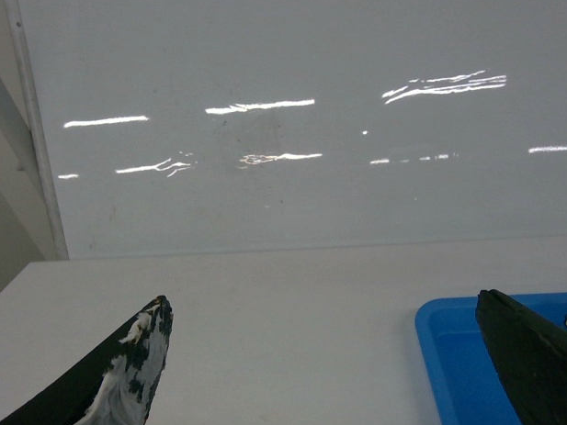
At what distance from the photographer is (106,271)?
22.13 inches

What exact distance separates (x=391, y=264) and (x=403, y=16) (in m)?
0.324

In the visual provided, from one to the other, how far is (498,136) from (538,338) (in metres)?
0.498

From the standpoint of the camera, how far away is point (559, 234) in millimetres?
500

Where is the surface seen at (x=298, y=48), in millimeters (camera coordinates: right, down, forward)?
(20, -221, 501)

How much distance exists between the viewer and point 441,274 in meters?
0.461

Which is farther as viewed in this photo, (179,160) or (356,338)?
(179,160)

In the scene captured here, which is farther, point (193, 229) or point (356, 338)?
point (193, 229)

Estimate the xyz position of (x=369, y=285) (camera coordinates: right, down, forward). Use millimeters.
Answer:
(109, 92, 464)

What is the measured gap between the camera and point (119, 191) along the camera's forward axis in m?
0.578

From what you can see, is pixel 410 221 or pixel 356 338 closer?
pixel 356 338

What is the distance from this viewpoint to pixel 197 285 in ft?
1.668

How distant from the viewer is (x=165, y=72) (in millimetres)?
532

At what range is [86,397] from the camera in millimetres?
65

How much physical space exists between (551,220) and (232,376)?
0.473 meters

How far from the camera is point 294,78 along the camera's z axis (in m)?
0.511

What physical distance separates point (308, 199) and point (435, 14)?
0.292 meters
